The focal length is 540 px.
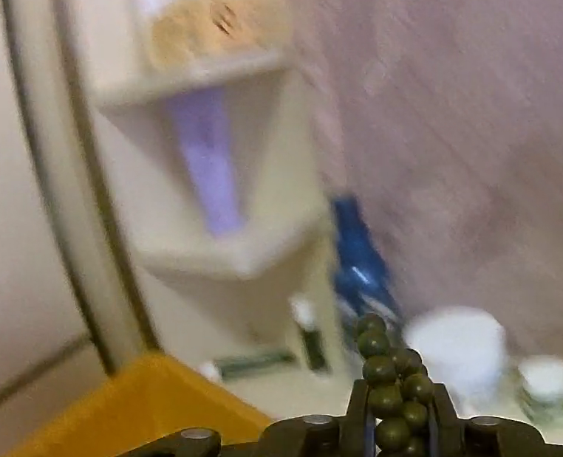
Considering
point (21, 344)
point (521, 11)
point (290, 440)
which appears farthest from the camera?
point (21, 344)

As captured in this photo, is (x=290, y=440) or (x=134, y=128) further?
(x=134, y=128)

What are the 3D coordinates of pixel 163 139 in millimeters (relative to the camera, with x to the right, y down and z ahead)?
(-99, -73, 451)

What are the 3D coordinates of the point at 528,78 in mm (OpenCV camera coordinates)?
(135, -87, 282)

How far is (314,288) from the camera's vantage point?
464 millimetres

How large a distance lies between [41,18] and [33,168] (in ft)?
0.534

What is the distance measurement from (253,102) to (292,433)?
362mm

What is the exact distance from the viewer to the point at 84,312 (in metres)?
0.642

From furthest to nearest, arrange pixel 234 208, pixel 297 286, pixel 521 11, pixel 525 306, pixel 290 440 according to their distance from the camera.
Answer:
1. pixel 297 286
2. pixel 234 208
3. pixel 525 306
4. pixel 521 11
5. pixel 290 440

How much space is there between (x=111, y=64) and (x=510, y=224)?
0.311m

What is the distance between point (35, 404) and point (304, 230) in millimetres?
390

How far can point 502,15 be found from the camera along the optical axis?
0.277m

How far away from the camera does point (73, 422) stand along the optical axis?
1.263 feet

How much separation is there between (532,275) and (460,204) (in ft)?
0.213

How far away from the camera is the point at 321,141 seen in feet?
1.271

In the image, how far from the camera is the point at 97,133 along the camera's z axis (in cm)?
41.2

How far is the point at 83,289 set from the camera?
2.053 feet

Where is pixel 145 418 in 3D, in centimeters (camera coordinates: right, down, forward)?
(-12.0, 15.6, 44.1)

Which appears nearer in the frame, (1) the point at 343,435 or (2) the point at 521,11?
(1) the point at 343,435

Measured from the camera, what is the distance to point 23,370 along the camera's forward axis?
559 millimetres

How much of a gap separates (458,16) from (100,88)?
0.260m

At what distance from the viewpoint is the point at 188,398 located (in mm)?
433

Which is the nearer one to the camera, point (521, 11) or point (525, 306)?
point (521, 11)
